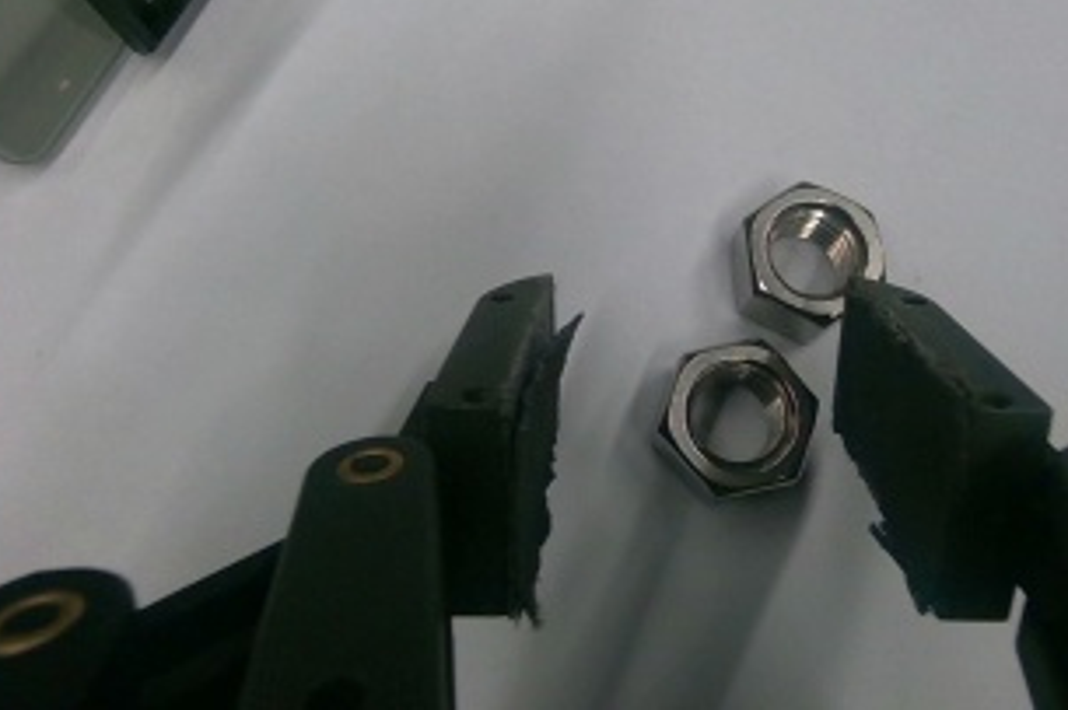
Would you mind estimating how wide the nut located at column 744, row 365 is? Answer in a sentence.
Edge to edge, the nut located at column 744, row 365 spans 2 centimeters.

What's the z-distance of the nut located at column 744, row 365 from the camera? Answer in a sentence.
Measured from the camera, the nut located at column 744, row 365 is 11 centimeters away.

